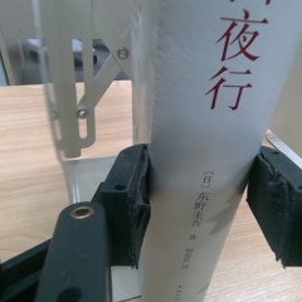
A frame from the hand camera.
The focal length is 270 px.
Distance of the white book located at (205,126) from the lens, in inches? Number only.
2.9

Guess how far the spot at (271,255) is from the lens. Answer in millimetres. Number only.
199

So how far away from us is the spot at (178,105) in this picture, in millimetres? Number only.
73

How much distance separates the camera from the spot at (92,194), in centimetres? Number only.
22.8

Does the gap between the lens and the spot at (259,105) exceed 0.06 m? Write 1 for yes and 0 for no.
1

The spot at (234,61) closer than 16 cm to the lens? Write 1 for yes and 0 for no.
1

